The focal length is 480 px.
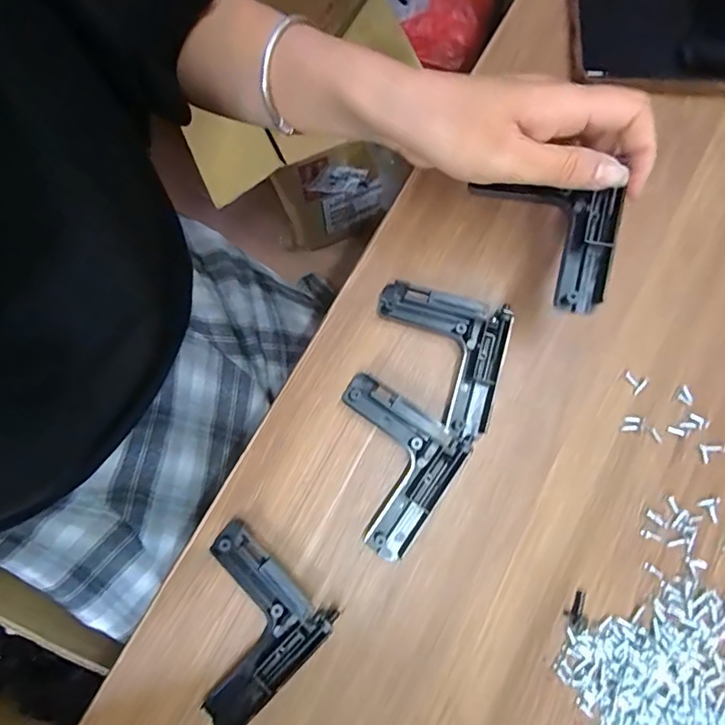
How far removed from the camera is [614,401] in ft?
0.893

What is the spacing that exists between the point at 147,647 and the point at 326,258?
0.880 meters

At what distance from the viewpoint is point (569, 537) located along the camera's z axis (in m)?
0.263

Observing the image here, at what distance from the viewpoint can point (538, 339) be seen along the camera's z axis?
27.2 cm

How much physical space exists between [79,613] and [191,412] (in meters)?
0.229

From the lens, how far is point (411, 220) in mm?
288

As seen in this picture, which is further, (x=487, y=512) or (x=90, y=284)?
(x=487, y=512)

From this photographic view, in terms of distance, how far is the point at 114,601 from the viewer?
437 millimetres

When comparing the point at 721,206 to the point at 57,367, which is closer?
the point at 57,367

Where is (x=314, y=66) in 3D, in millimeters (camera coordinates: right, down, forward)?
(-25, -155, 252)

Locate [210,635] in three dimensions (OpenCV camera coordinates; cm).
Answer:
(-7.8, 14.1, 24.7)

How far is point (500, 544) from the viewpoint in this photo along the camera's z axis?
0.262 meters

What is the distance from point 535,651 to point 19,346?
29.4 centimetres

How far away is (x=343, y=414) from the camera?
270mm

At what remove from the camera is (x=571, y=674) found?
0.812 ft

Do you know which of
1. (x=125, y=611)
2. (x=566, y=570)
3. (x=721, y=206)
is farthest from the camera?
(x=125, y=611)

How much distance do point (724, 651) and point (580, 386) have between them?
0.153m

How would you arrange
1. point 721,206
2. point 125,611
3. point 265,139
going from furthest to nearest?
point 265,139, point 125,611, point 721,206

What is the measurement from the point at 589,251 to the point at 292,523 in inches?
8.13

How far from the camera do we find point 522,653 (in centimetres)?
25.0

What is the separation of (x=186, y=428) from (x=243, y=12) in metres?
0.304

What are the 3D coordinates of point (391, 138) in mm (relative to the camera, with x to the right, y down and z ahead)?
(14, -113, 241)
